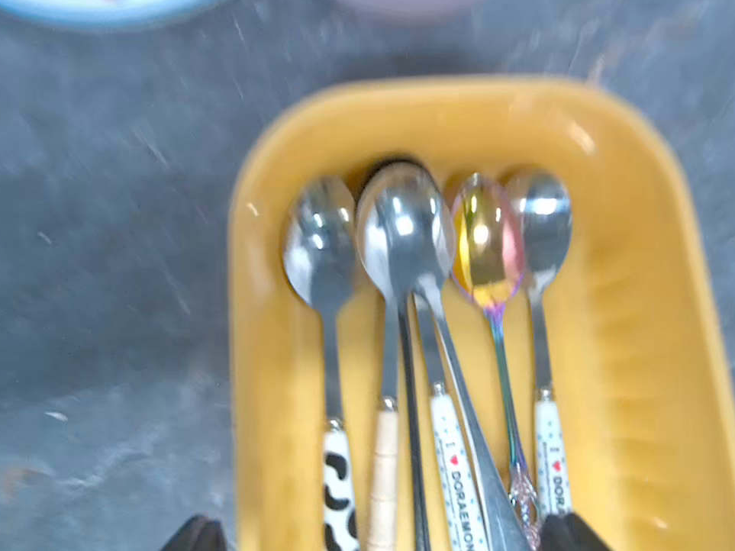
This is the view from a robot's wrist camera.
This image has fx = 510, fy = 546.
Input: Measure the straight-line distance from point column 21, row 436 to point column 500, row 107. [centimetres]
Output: The distance is about 23.2cm.
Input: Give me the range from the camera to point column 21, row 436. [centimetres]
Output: Maybe 21.9cm.
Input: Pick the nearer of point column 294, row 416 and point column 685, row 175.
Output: Should be point column 294, row 416.
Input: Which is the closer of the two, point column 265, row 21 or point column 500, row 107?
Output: point column 500, row 107
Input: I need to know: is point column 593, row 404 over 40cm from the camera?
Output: no
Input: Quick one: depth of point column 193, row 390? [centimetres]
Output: Point column 193, row 390 sits about 22.7cm away.
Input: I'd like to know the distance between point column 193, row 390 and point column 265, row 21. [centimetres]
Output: Around 17.2cm.
